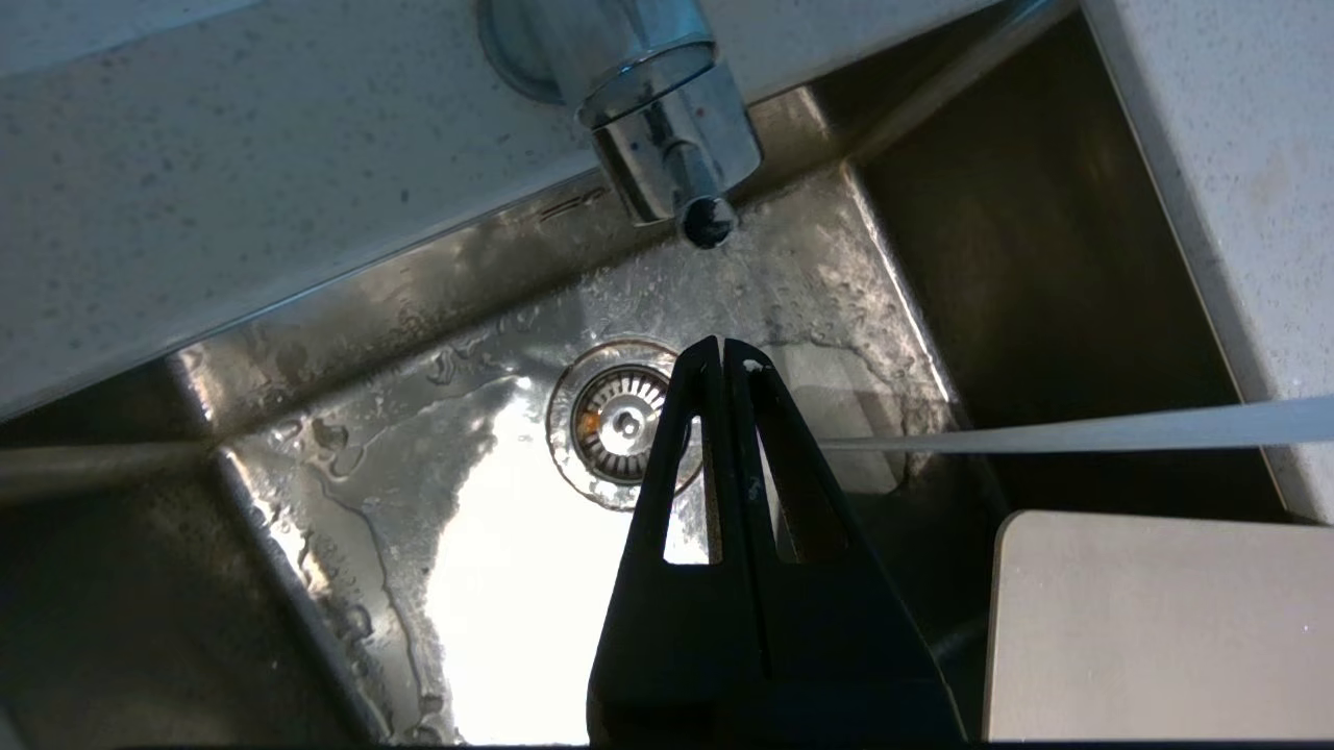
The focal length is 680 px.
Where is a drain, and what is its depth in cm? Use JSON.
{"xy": [609, 397], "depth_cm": 44.6}
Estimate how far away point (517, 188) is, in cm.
22.9
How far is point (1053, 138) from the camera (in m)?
0.361
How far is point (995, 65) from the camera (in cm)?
36.2
